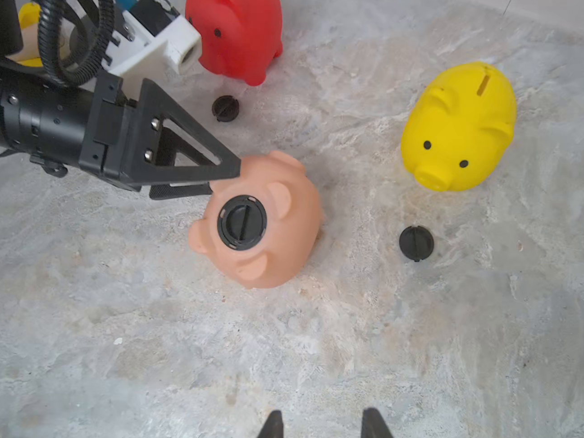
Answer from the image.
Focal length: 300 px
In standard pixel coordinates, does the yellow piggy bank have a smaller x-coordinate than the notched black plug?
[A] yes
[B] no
[B]
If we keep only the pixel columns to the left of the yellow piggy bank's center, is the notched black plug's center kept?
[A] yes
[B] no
[A]
